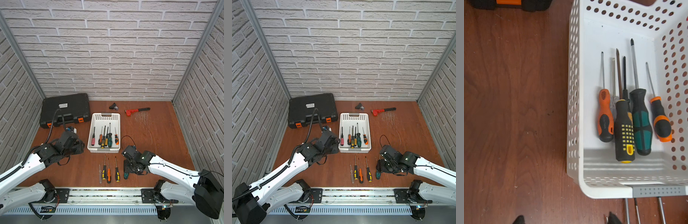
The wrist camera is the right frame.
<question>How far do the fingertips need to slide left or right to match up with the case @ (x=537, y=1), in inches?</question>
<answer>Close to 1.7 inches to the left.</answer>
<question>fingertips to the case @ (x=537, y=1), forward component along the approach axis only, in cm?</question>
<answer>Roughly 24.0 centimetres ahead of the tips.</answer>
